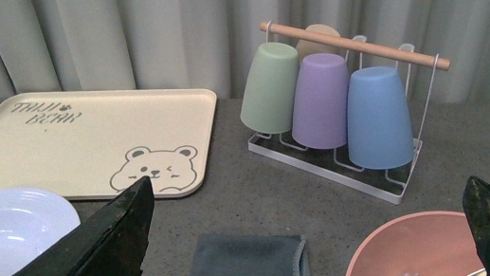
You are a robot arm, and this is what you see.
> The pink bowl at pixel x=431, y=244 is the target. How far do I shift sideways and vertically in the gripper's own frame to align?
You'd move 0.138 m right and 0.212 m down.
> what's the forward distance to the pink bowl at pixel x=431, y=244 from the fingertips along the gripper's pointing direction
About 0.154 m along the axis.
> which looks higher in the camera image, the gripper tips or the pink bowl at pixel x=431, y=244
In the camera image, the gripper tips appear higher than the pink bowl at pixel x=431, y=244.
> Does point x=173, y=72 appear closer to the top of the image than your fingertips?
Yes.
